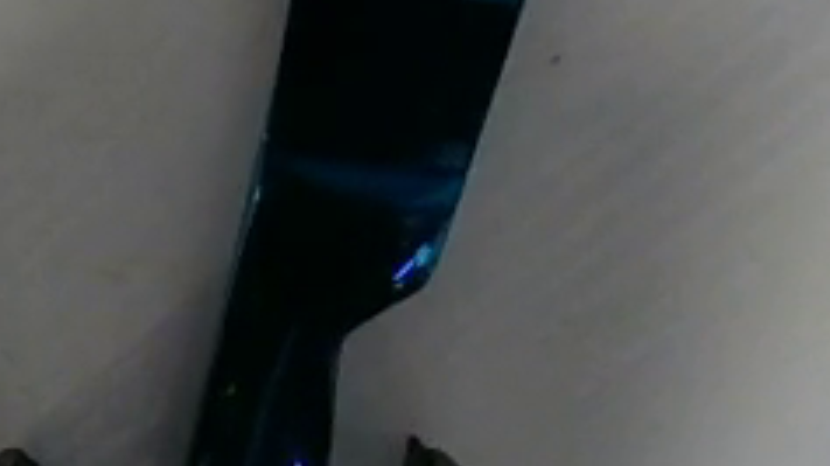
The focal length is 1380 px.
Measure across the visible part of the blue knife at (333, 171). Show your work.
True size ≈ 1.9 cm
Edges: (259, 155), (457, 200)
Apparent size = √((457 - 259)² + (200 - 155)²) = 203 px
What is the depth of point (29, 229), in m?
0.131
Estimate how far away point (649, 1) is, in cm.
12.0
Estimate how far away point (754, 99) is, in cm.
12.6
